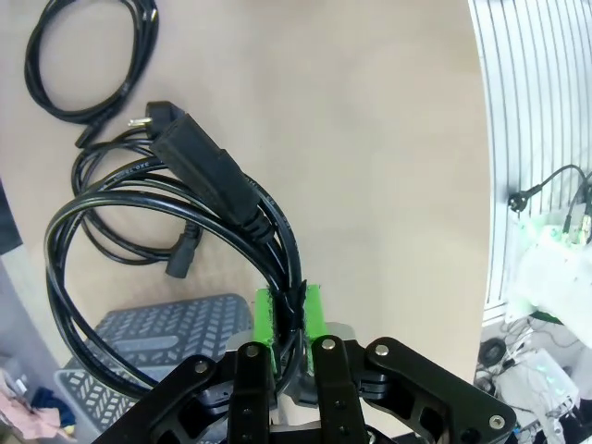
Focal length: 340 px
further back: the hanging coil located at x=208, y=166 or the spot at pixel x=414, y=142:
spot at pixel x=414, y=142
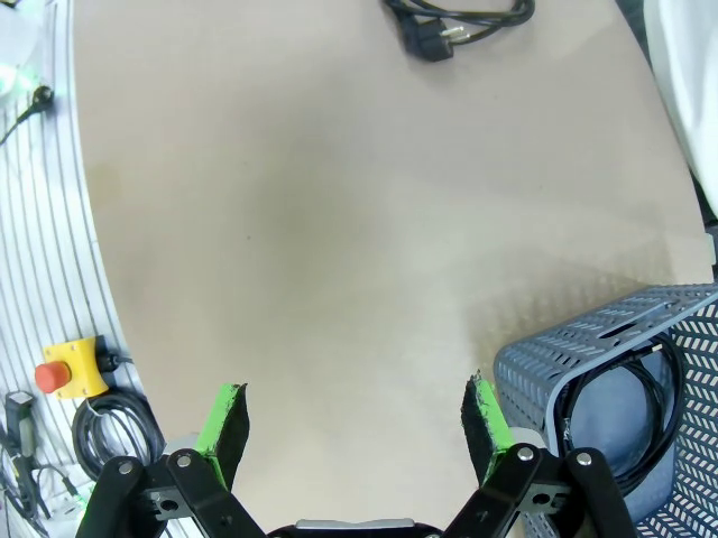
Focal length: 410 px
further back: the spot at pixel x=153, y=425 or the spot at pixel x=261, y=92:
spot at pixel x=153, y=425
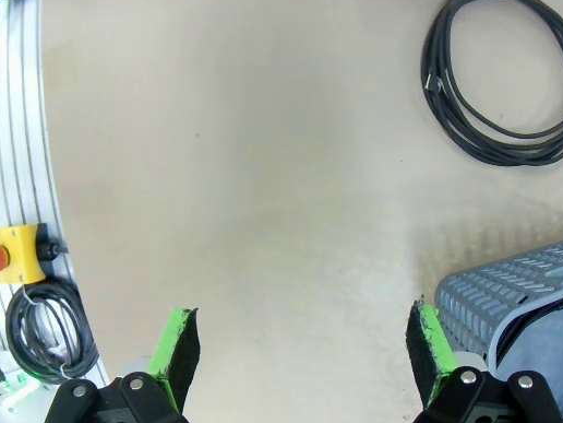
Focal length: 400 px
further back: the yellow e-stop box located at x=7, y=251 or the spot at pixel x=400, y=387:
yellow e-stop box located at x=7, y=251
